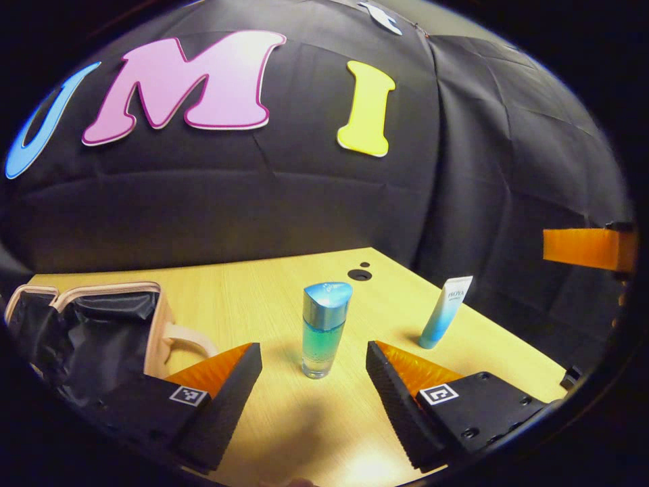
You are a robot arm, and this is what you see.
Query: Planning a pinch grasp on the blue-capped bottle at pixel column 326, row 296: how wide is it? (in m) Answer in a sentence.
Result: The blue-capped bottle at pixel column 326, row 296 measures 0.032 meters across.
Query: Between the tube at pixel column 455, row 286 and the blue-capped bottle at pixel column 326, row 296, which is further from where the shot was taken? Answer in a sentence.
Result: Of the two, the blue-capped bottle at pixel column 326, row 296 and the tube at pixel column 455, row 286, the farther is the tube.
